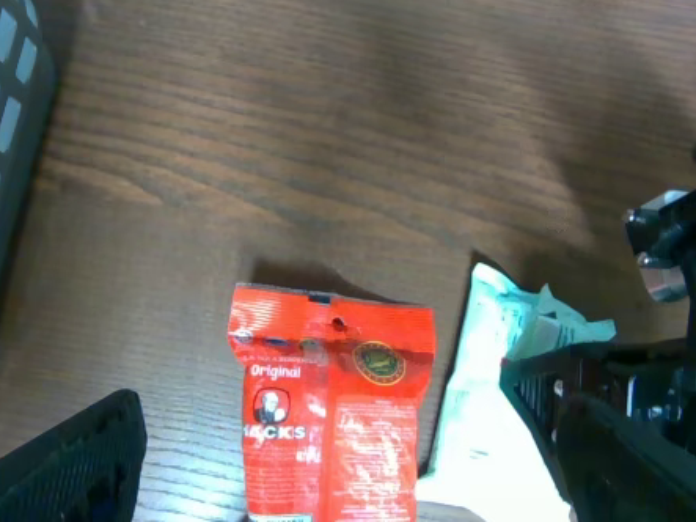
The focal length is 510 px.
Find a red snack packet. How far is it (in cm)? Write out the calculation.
Position in the image: (335, 354)
Edge pixels: (243, 402), (416, 422)
Apparent span = sqrt((416 - 243)^2 + (422 - 402)^2) = 174 px
Real span ≈ 8.7 cm
Distance from the camera = focal length * real span / apparent span = 510 * 8.7 / 174 = 25.5 cm
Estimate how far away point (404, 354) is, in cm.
27.6
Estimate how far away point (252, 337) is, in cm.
25.8
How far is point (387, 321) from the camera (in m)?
0.283
